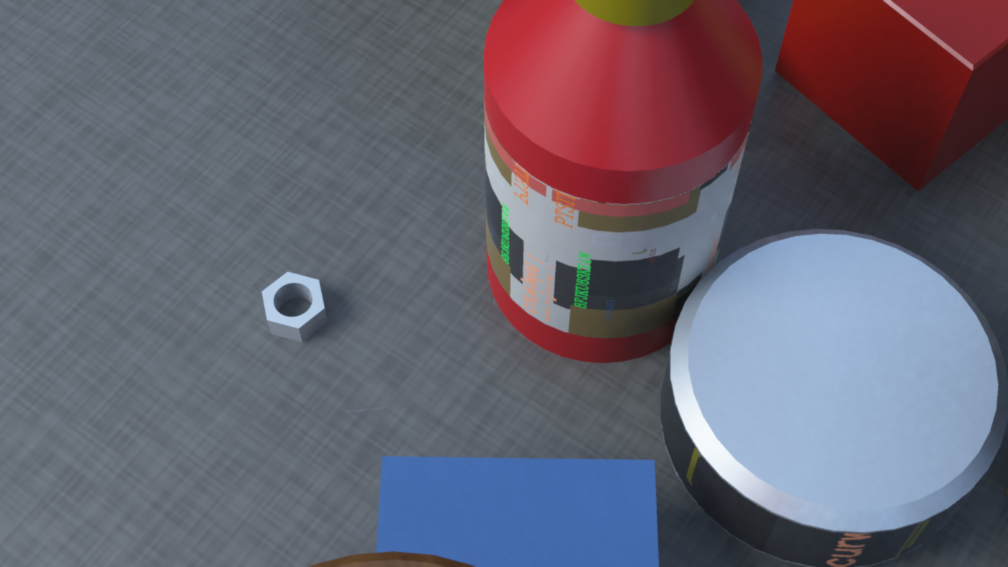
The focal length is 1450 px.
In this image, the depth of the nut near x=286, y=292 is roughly 0.407 meters.
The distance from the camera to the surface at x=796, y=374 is 0.361 meters.
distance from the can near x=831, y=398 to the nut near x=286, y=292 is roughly 0.153 meters
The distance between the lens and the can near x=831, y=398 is 0.358 meters.
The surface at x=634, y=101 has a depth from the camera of 0.313 meters.
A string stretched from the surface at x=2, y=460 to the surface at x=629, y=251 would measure 0.177 meters.
